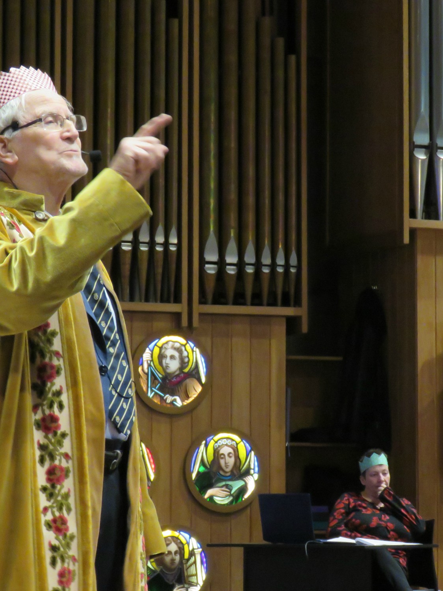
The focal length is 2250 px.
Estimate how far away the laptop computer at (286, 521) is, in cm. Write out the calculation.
Edges: (260, 518), (312, 518)
True size ≈ 24.1 cm
Size in pixels = 312 − 260 = 52 px
Depth = focal length × true size / size in pixels = 2250 × 24.1 / 52 = 1042.8 cm
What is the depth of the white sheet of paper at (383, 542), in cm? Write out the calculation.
Edges: (353, 539), (419, 544)
True size ≈ 29.7 cm
Size in pixels = √((419 − 353)² + (544 − 539)²) = 66 px
Depth = focal length × true size / size in pixels = 2250 × 29.7 / 66 = 1012.5 cm
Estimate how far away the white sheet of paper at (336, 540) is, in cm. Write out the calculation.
Edges: (317, 540), (356, 541)
True size ≈ 18.1 cm
Size in pixels = √((356 − 317)² + (541 − 540)²) = 39 px
Depth = focal length × true size / size in pixels = 2250 × 18.1 / 39 = 1044.2 cm
